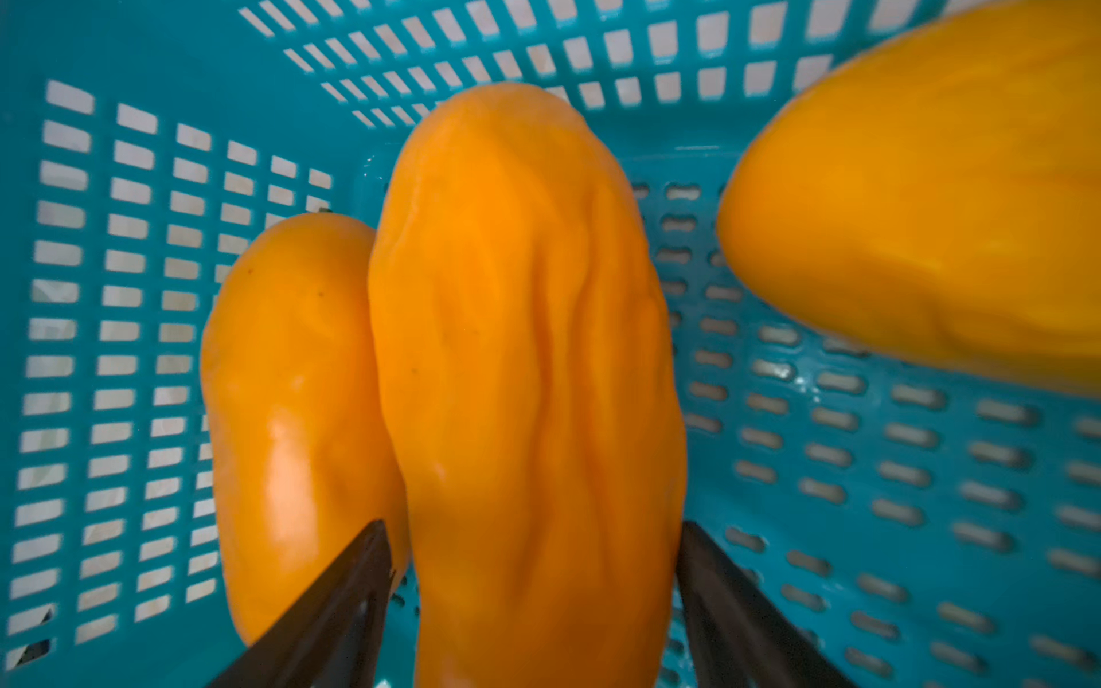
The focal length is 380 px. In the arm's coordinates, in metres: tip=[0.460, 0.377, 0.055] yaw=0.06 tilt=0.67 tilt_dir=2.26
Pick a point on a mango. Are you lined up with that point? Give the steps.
Mango: pixel (523, 356)
Where the gripper would land, going straight down: (540, 549)
Error right in the picture ≈ 0.010 m (measured in the arm's xy plane; from this camera angle, the point appears left of the landing spot)
Error up in the picture ≈ 0.044 m
Picture right, in the arm's axes = (cos(yaw), sin(yaw)) = (cos(0.06), sin(0.06)) = (0.998, 0.060)
Picture up, in the arm's axes = (-sin(yaw), cos(yaw)) = (-0.060, 0.998)
Move = error right × picture right + error up × picture up = 0.010 × (0.998, 0.060) + 0.044 × (-0.060, 0.998) = (0.007, 0.045) m
New position = tip + move = (0.460, 0.377) + (0.007, 0.045) = (0.467, 0.422) m
Length of the move = √(0.007² + 0.045²) = 0.046 m
Lined up (within 0.02 m)? 0.046 ≥ 0.02, so no
